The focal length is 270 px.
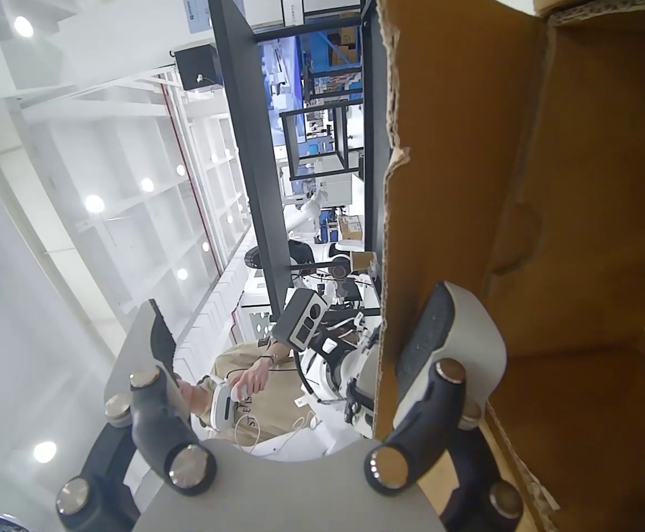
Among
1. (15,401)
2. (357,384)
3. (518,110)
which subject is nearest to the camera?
(518,110)

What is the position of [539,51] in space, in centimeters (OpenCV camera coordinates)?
(10.0, -9.8, 11.7)

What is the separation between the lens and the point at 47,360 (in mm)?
2471

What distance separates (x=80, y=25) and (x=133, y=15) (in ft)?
1.91

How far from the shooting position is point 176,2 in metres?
2.40

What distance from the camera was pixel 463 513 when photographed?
0.212 ft

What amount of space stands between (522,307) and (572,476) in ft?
0.35

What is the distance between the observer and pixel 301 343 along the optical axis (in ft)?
0.96

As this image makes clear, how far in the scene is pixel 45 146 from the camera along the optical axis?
2498 millimetres

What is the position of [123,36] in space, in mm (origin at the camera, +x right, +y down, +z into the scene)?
(-2048, -2378, 2440)

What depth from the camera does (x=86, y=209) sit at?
9.639 ft

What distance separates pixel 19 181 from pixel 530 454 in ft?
12.58

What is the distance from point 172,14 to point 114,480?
12.553 ft

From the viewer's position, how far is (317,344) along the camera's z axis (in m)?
0.31

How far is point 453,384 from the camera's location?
0.240 ft

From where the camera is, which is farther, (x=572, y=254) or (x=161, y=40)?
(x=161, y=40)

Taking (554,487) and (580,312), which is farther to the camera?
(580,312)

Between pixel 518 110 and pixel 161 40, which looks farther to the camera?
pixel 161 40

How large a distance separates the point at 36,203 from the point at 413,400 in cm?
373.0

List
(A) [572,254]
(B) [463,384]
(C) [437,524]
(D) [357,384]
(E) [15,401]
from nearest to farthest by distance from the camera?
1. (C) [437,524]
2. (B) [463,384]
3. (A) [572,254]
4. (D) [357,384]
5. (E) [15,401]

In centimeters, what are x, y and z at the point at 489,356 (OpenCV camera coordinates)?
(4.8, 2.7, 7.9)

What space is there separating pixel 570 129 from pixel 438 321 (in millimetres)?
134

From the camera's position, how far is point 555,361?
220mm
